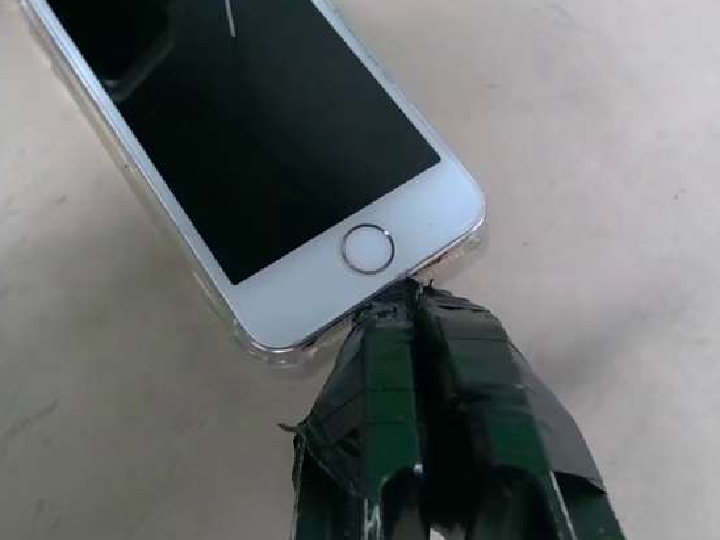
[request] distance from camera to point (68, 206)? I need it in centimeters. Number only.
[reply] 10.6
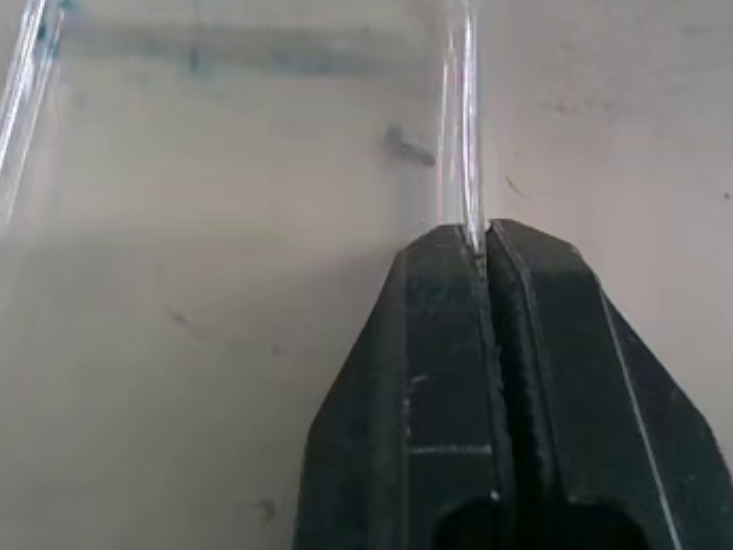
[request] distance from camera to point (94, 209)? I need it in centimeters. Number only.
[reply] 11.7
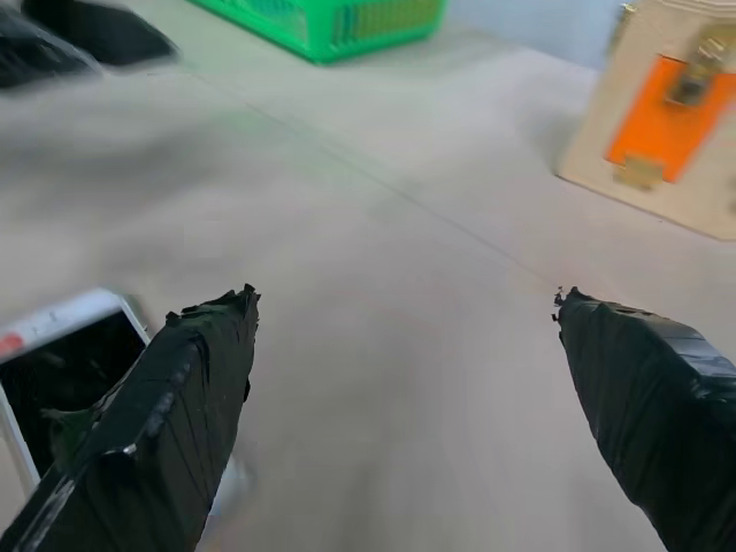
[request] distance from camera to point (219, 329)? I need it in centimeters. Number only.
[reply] 7.7
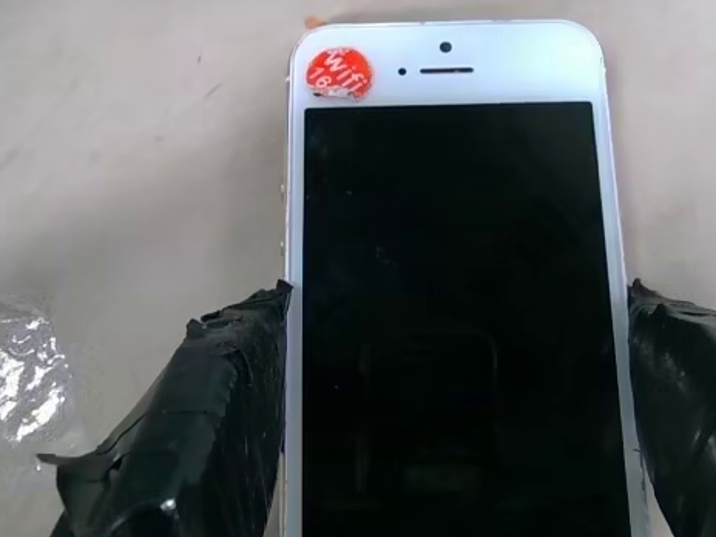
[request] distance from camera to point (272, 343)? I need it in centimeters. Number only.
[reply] 8.7
